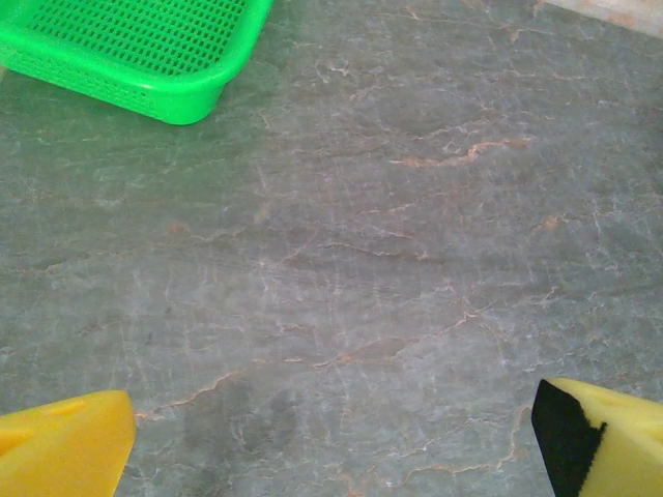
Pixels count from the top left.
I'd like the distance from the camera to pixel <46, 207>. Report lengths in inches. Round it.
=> 13 in
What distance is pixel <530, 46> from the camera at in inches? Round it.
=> 20 in
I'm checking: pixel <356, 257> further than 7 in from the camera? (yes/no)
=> yes
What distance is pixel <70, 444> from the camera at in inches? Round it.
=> 3 in
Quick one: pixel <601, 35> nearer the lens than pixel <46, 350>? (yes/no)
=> no
